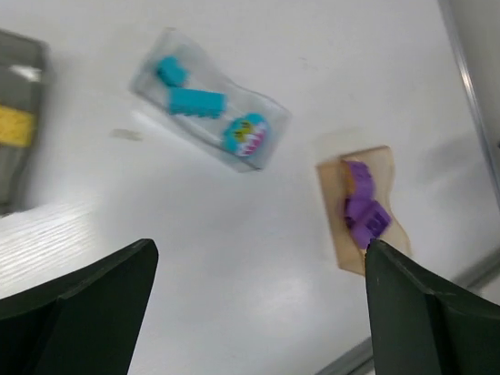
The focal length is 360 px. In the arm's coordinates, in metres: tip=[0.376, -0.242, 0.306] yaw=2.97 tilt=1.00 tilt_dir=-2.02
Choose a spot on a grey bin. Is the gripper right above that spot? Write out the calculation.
Grey bin: pixel (7, 72)
Where the gripper would land: (161, 237)
Error right in the picture ≈ -0.159 m
Error up in the picture ≈ 0.167 m
Picture right, in the arm's axes = (cos(yaw), sin(yaw)) = (cos(2.97), sin(2.97)) = (-0.985, 0.171)
Picture up, in the arm's axes = (-sin(yaw), cos(yaw)) = (-0.171, -0.985)
Move = error right × picture right + error up × picture up = -0.159 × (-0.985, 0.171) + 0.167 × (-0.171, -0.985) = (0.128, -0.192) m
New position = tip + move = (0.376, -0.242) + (0.128, -0.192) = (0.504, -0.434) m
Length of the move = √(0.128² + (-0.192)²) = 0.231 m
Lined up (within 0.02 m)? 0.231 ≥ 0.02, so no
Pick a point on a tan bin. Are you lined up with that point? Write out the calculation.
Tan bin: pixel (334, 226)
Where the gripper would land: (161, 237)
Error right in the picture ≈ 0.236 m
Error up in the picture ≈ 0.016 m
Picture right, in the arm's axes = (cos(yaw), sin(yaw)) = (cos(2.97), sin(2.97)) = (-0.985, 0.171)
Picture up, in the arm's axes = (-sin(yaw), cos(yaw)) = (-0.171, -0.985)
Move = error right × picture right + error up × picture up = 0.236 × (-0.985, 0.171) + 0.016 × (-0.171, -0.985) = (-0.235, 0.025) m
New position = tip + move = (0.376, -0.242) + (-0.235, 0.025) = (0.141, -0.217) m
Length of the move = √((-0.235)² + 0.025²) = 0.236 m
Lined up (within 0.02 m)? 0.236 ≥ 0.02, so no
